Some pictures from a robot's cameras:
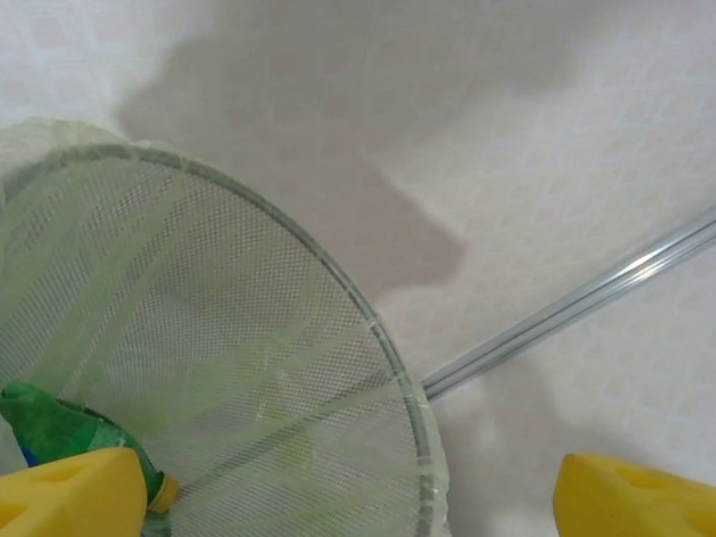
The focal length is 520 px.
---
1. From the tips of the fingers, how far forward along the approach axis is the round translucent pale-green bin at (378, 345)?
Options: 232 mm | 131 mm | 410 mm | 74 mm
232 mm
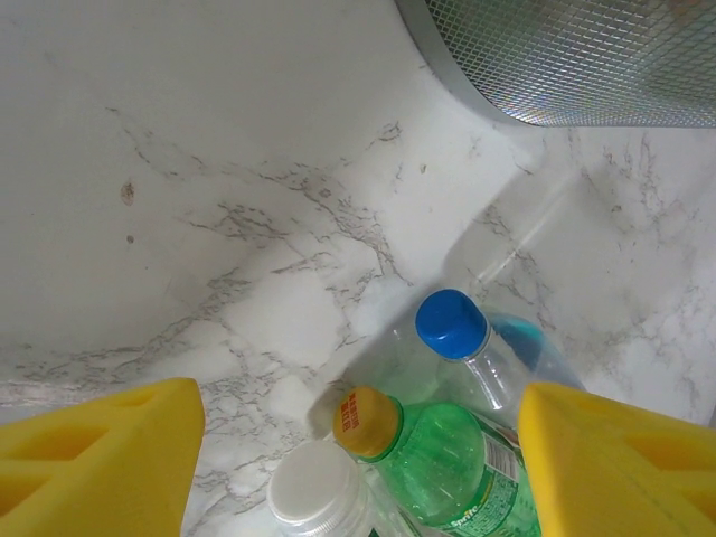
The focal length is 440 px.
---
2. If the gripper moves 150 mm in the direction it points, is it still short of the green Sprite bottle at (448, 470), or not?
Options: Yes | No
No
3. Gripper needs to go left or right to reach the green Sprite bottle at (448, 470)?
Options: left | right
right
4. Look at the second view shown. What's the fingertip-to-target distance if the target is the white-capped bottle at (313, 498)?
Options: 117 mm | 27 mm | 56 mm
117 mm
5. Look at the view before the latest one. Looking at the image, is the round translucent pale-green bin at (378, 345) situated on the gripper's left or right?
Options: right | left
right
